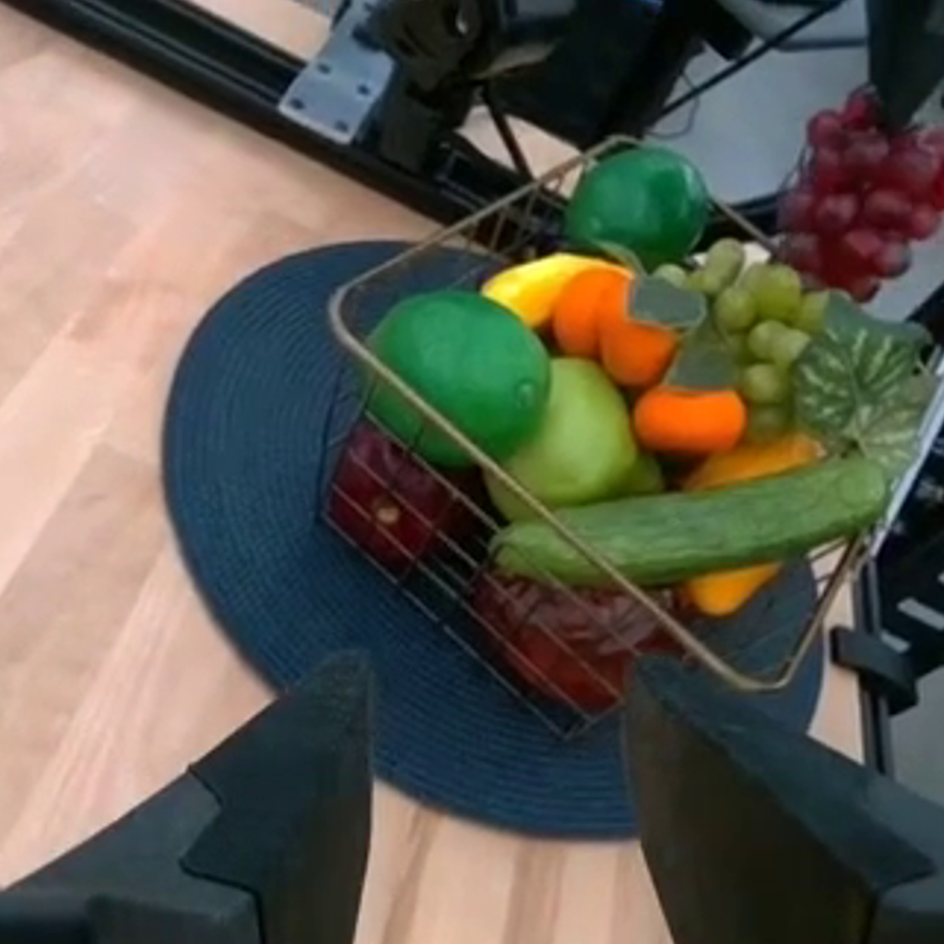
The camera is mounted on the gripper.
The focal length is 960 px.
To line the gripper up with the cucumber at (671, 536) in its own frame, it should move 4 inches right and 3 inches down.
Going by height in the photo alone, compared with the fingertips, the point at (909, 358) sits higher.
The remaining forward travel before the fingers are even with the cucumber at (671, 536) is 10 inches.
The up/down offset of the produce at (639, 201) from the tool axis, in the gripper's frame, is 2 inches up.
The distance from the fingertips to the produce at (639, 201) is 17 inches.
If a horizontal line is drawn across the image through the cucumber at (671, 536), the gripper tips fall below it.
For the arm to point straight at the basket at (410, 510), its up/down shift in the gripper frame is 3 inches down.
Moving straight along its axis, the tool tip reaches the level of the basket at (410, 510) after 12 inches.
